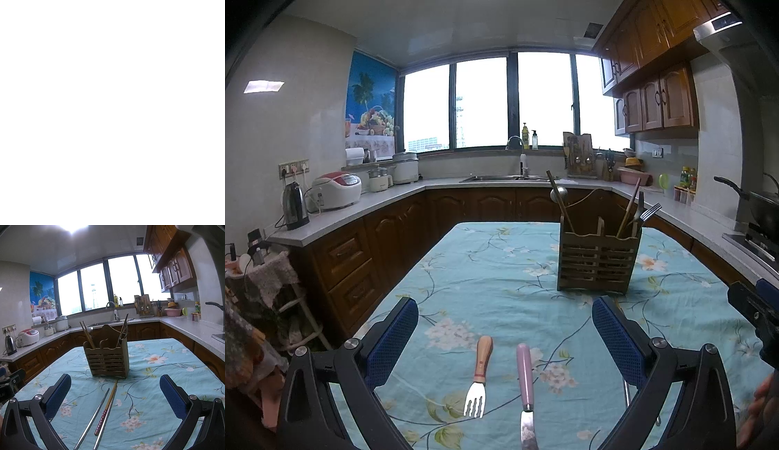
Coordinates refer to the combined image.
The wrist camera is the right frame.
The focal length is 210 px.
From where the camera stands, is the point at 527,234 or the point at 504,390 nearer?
the point at 504,390

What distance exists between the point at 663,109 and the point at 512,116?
1489 mm

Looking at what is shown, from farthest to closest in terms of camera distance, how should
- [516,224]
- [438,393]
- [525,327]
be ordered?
[516,224] > [525,327] > [438,393]

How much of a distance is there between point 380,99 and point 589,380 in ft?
8.539

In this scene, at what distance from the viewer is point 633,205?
35.8 cm

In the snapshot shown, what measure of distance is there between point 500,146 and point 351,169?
140.2cm

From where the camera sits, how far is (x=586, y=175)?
5.856 feet

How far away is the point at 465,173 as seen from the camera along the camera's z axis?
2.080m

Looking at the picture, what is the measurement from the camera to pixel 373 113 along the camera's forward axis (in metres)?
1.593

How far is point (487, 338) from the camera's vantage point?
0.277 metres

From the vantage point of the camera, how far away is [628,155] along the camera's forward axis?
1.854m

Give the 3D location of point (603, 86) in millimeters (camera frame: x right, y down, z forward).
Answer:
(986, -1511, 1595)

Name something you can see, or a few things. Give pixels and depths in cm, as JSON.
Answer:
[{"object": "holder", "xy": [598, 260], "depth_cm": 35.6}, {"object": "worktop", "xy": [496, 277], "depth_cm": 44.1}, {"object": "fork", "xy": [479, 377], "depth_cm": 21.6}, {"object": "knife", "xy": [525, 385], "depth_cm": 20.7}]

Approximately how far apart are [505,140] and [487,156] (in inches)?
11.35

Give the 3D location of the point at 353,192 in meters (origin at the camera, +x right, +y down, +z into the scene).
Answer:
(-0.896, -0.256, 1.003)

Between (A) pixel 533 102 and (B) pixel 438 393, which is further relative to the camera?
(A) pixel 533 102

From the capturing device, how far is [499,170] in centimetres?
203.3

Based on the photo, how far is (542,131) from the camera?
2009 mm
